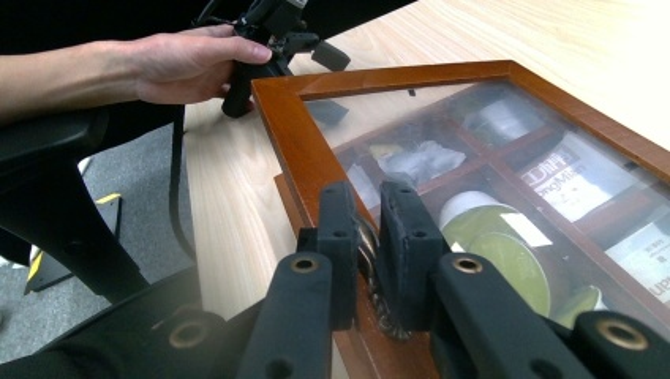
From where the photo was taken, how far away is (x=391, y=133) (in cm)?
21.7

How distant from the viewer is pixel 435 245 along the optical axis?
0.253ft

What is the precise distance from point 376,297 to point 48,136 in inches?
13.65

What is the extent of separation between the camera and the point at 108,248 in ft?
1.37

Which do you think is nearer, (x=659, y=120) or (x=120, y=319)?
(x=659, y=120)

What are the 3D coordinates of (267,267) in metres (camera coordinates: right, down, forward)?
(-0.051, 0.060, 0.263)

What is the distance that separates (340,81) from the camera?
0.24 meters

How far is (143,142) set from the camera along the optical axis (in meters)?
1.67

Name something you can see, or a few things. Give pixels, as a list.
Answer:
- round green tin (506, 261)
- glass lid (293, 135)
- small metal knob (368, 251)

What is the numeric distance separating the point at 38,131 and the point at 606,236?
0.43 metres

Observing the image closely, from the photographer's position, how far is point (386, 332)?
0.296 ft

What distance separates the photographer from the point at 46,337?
1.07 m

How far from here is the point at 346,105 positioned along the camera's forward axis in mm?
230

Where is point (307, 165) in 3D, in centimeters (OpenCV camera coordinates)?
(-1.4, -1.2, 17.6)

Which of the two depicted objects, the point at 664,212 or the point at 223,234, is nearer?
the point at 664,212

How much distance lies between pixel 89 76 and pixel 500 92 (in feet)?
1.13

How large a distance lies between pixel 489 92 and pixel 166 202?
134.8cm

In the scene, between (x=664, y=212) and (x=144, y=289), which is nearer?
(x=664, y=212)
